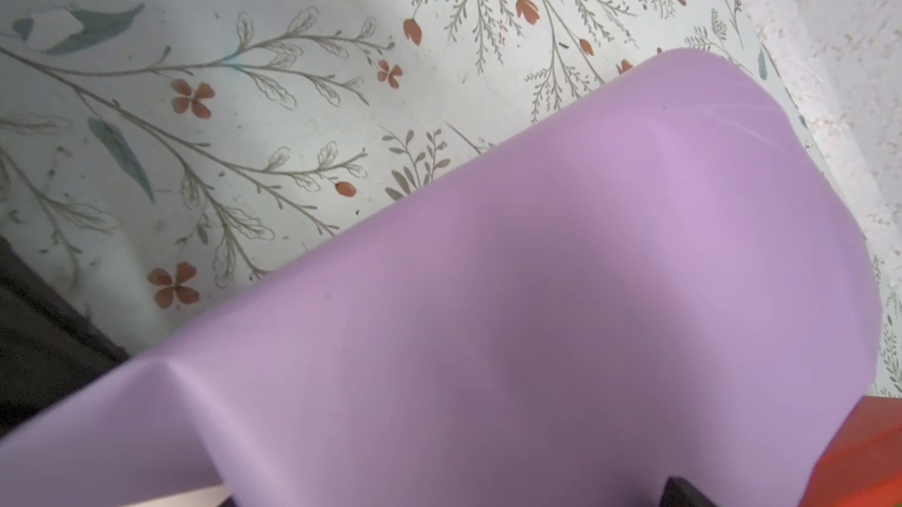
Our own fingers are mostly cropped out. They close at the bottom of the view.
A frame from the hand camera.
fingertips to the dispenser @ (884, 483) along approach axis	0.07 m
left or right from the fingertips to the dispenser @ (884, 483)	right
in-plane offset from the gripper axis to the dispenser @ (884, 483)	right 0.20 m; down 0.08 m
